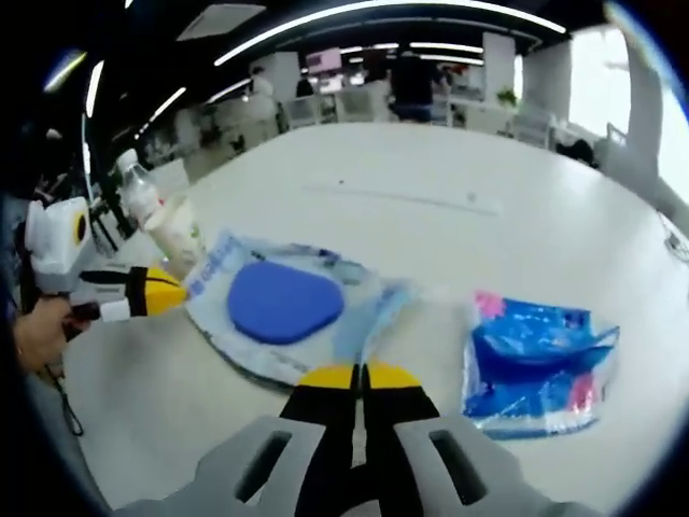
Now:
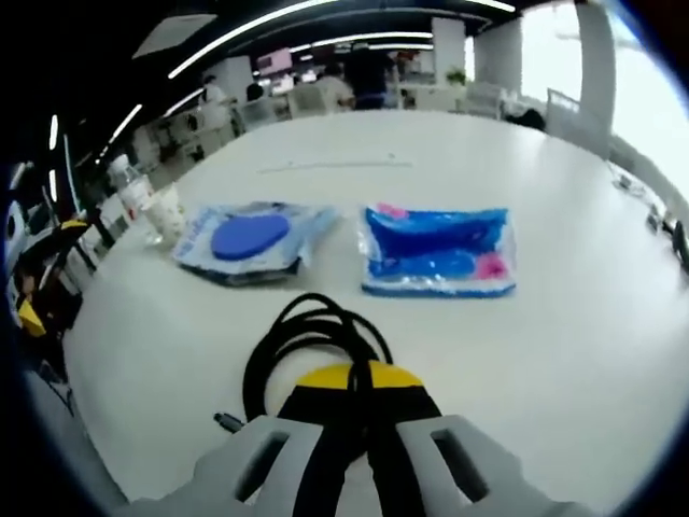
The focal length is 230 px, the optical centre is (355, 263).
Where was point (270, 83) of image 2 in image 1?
[318, 81]
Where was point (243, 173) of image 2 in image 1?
[282, 186]
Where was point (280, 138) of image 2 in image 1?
[328, 144]
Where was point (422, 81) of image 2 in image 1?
[471, 97]
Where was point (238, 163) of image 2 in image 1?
[277, 168]
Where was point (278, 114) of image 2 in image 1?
[323, 114]
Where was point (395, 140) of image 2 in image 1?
[468, 171]
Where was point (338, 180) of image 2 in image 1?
[408, 225]
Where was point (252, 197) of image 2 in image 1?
[291, 231]
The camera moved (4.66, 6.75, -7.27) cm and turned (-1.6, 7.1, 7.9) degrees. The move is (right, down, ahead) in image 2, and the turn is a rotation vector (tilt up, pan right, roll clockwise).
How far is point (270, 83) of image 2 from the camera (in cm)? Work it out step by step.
Same point in image 1: (318, 81)
Lens distortion: too large to triangulate
Depth by eye ≈ 247.6 cm
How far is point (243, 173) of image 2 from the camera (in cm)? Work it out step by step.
Same point in image 1: (282, 186)
Lens distortion: too large to triangulate
Depth by eye ≈ 42.6 cm
